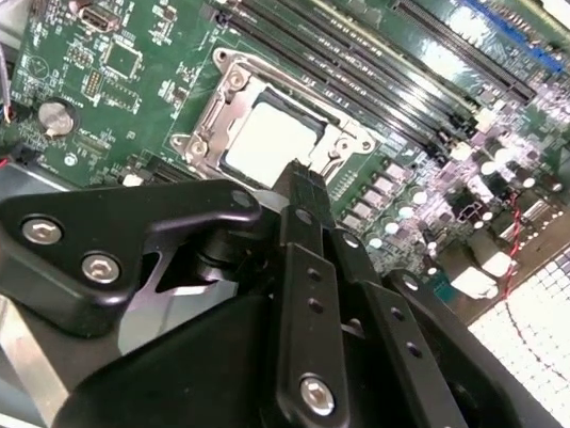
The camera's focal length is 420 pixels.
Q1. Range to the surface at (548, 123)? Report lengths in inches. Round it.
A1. 9 inches

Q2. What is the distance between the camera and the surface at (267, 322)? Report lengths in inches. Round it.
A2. 3 inches

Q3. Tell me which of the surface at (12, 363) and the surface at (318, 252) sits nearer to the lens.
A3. the surface at (12, 363)

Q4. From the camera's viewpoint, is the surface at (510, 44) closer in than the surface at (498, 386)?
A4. no

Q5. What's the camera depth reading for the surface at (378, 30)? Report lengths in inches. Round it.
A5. 8 inches

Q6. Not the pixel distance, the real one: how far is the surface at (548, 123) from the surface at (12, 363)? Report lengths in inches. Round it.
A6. 11 inches

